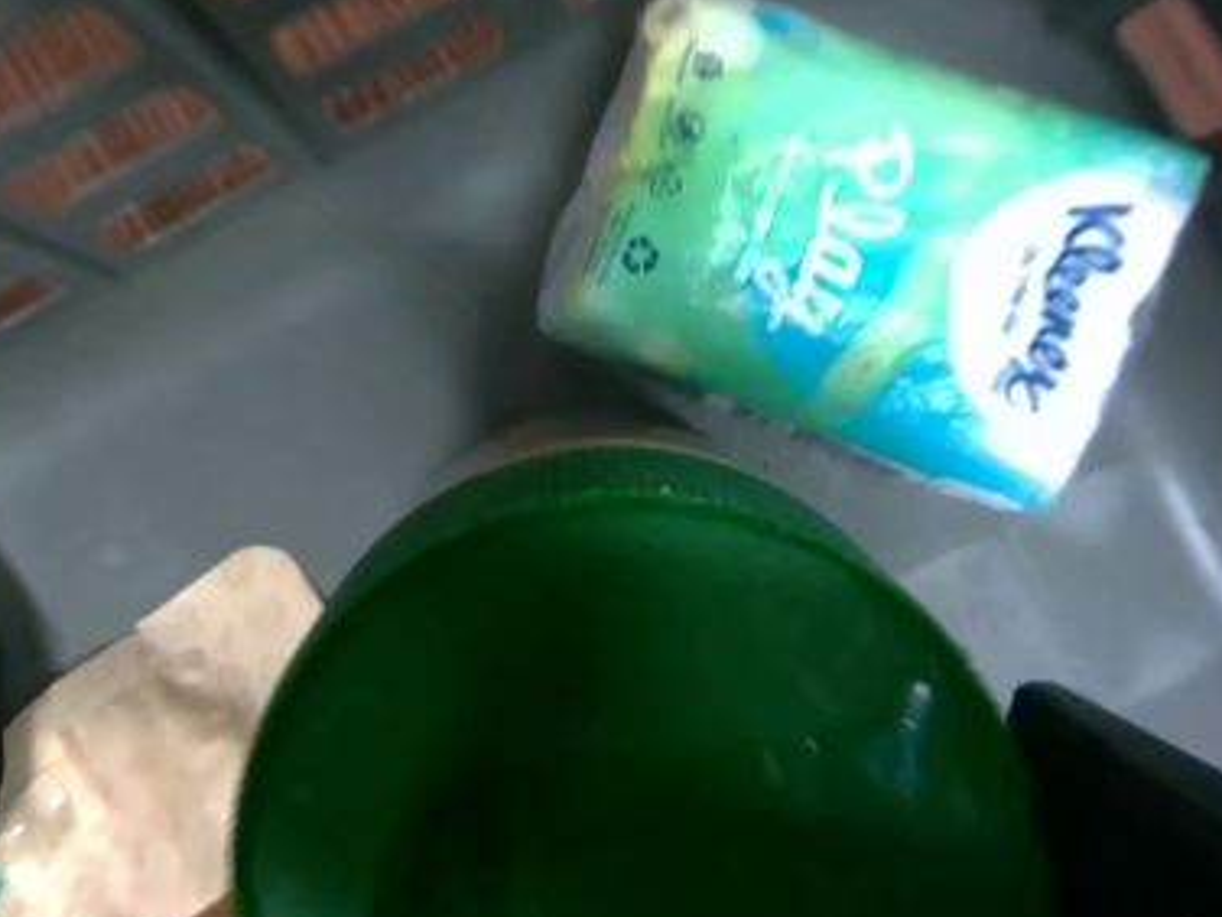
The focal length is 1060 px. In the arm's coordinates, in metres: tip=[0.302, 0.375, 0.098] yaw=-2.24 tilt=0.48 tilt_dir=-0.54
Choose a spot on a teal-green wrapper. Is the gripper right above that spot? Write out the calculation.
Teal-green wrapper: pixel (862, 245)
Spot straight below the gripper: (472, 731)
Error right in the picture: about 0.047 m
Error up in the picture: about 0.049 m
Picture right, in the arm's axes = (cos(yaw), sin(yaw)) = (cos(-2.24), sin(-2.24)) = (-0.620, -0.784)
Picture up, in the arm's axes = (-sin(yaw), cos(yaw)) = (0.784, -0.620)
Move = error right * picture right + error up * picture up = 0.047 * (-0.620, -0.784) + 0.049 * (0.784, -0.620) = (0.009, -0.067) m
New position = tip + move = (0.302, 0.375) + (0.009, -0.067) = (0.311, 0.308) m
Length of the move = sqrt(0.009^2 + (-0.067)^2) = 0.068 m
Lined up (within 0.02 m)? 0.068 >= 0.02, so no
